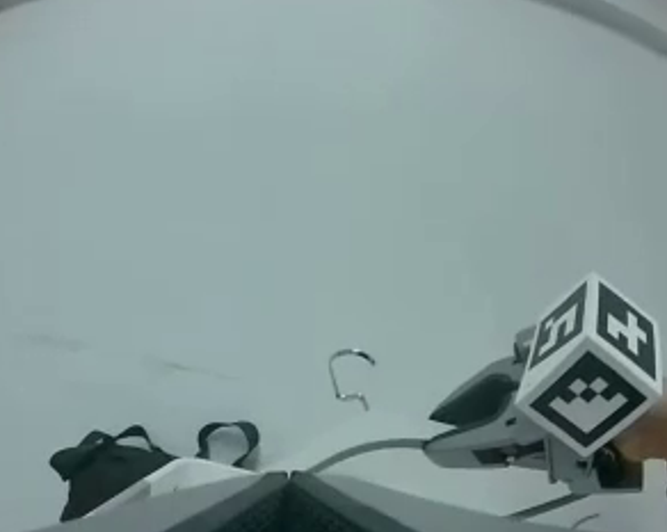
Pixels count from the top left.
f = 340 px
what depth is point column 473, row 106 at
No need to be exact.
28 in
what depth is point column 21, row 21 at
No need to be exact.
29 in
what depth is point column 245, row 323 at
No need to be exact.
24 in
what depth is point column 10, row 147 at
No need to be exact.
26 in
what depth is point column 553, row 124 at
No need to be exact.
28 in
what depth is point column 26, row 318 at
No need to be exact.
23 in
